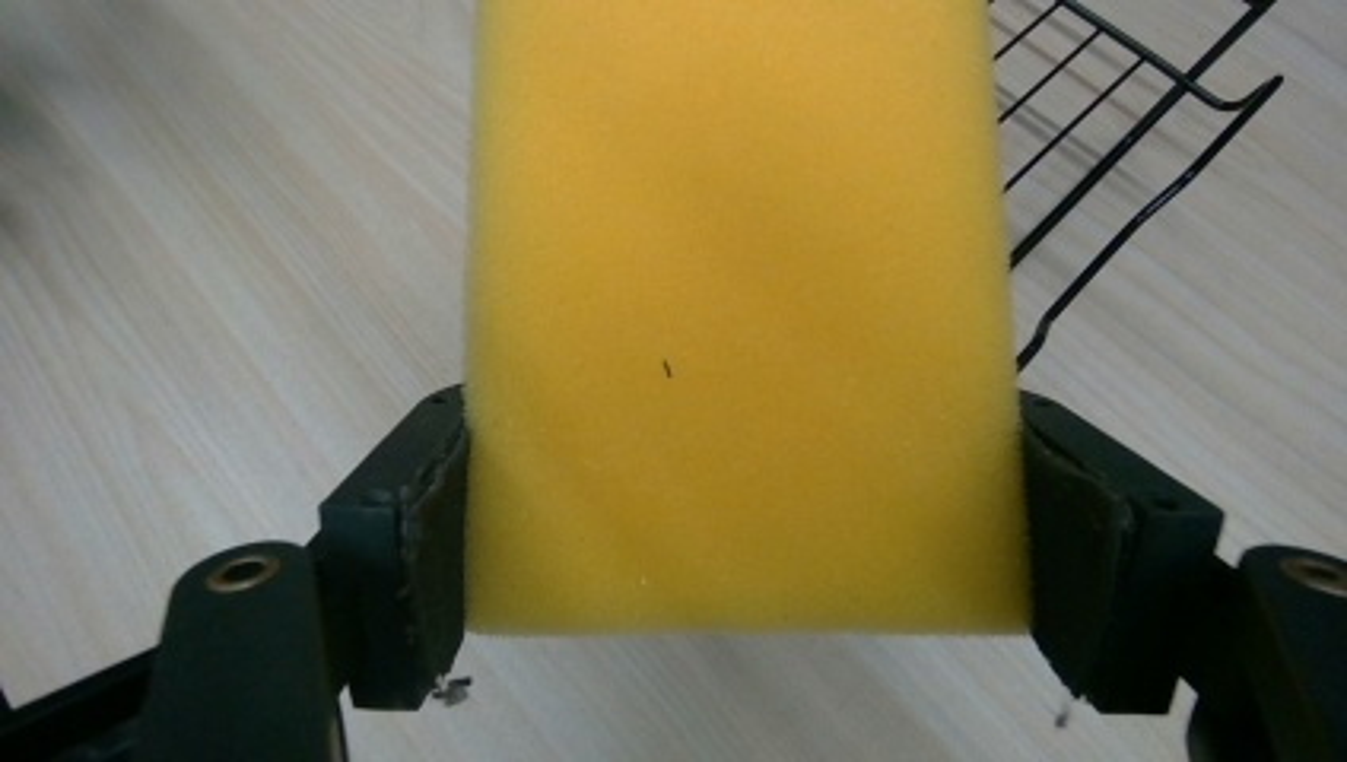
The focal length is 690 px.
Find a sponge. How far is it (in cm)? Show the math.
Position in the image: (741, 385)
Endpoints: (468, 315), (1008, 315)
Size in pixels = 1008 - 468 = 540 px
Actual size ≈ 6.7 cm
Depth = focal length × actual size / size in pixels = 690 × 6.7 / 540 = 8.6 cm
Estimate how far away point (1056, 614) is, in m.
0.078
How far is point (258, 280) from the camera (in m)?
0.249
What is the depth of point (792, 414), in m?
0.083
